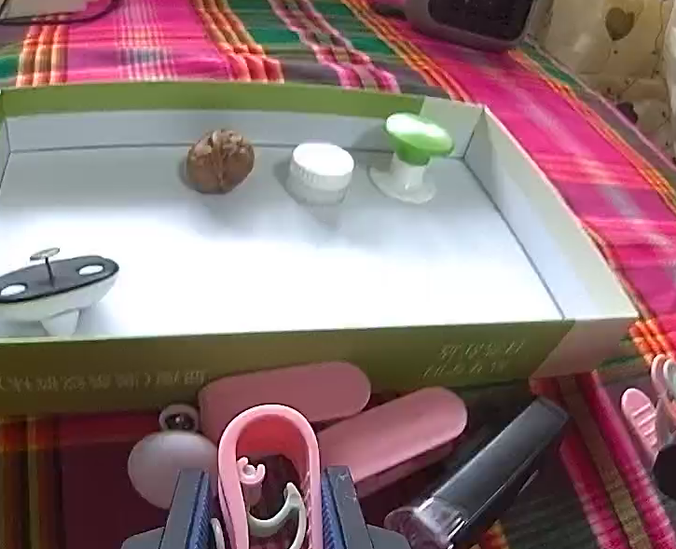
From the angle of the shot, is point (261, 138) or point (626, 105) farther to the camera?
point (626, 105)

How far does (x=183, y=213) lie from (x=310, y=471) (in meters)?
0.144

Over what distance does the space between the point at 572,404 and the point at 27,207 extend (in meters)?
0.233

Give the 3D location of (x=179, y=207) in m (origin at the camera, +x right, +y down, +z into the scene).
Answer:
(-0.065, -0.029, 0.230)

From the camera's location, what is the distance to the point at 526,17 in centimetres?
46.1

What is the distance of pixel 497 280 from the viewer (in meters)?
0.247

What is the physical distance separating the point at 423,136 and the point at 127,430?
181 mm

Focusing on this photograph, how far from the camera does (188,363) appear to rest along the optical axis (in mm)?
149

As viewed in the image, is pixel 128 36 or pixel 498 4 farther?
pixel 498 4

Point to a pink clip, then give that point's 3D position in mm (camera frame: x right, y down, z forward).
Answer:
(267, 508), at (-14, 49, 112)

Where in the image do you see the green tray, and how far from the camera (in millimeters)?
[224, 363], 152 millimeters

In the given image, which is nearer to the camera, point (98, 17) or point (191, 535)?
point (191, 535)

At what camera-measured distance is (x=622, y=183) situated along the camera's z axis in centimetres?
36.3

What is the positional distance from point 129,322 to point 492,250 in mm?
164

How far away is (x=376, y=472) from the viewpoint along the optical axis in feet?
0.478

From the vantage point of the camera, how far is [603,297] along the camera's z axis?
0.216 m

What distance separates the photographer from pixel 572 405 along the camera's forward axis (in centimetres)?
20.8

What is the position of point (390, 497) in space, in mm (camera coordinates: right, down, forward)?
(17, 66, 163)

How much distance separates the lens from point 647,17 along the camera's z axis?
0.660 meters

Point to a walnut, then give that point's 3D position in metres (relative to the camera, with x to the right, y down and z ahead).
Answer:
(219, 160), at (-0.047, -0.047, 0.227)
